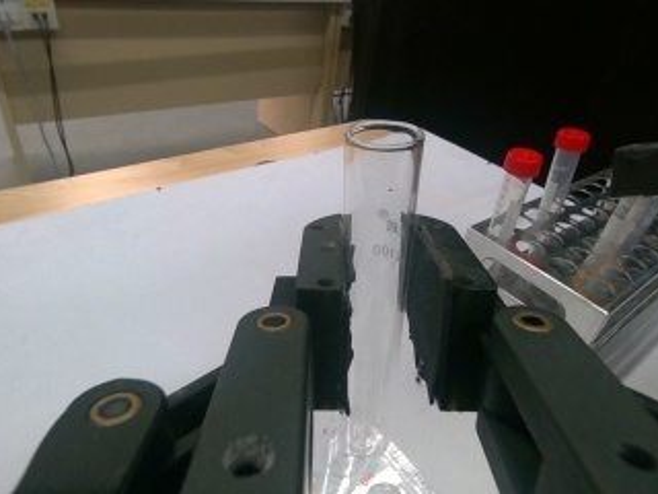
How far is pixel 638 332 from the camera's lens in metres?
0.35

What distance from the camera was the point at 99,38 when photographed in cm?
136.1

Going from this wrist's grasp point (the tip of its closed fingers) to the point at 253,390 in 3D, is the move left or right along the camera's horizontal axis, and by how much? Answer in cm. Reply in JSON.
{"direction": "left", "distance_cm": 2.0}

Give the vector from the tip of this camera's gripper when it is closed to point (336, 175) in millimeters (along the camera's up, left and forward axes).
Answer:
(84, 1, 409)

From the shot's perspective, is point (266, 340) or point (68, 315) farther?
point (68, 315)

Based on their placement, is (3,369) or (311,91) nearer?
(3,369)

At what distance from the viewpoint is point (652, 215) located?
1.056 feet

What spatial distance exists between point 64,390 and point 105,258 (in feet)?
0.42

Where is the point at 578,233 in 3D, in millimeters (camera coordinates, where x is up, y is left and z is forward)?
(10, -180, 321)

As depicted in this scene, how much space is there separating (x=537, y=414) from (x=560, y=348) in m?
0.01

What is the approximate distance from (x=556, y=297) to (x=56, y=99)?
1.53 m

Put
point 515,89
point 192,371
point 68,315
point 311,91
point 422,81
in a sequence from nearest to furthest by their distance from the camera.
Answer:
point 192,371 < point 68,315 < point 515,89 < point 422,81 < point 311,91

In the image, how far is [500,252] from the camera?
29.9cm

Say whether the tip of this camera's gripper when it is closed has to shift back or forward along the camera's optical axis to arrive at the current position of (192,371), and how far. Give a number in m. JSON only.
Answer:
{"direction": "forward", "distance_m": 0.169}

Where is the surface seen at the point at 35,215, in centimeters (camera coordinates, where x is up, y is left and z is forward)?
(3.0, 27.9, 42.3)

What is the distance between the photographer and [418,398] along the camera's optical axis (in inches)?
11.07

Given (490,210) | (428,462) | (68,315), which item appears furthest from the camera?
(490,210)

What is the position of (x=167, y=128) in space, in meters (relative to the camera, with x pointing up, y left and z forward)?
(0.602, 0.821, 2.266)

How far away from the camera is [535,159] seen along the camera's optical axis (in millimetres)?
273

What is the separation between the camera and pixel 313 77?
1832 mm

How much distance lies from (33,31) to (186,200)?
120.5 centimetres

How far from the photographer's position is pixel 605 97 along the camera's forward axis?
957 millimetres

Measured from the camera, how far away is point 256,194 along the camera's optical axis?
46.6 cm

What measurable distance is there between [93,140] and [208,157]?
179.8cm

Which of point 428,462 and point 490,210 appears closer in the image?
point 428,462

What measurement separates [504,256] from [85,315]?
0.29 metres

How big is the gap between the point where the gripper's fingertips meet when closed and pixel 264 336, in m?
0.05
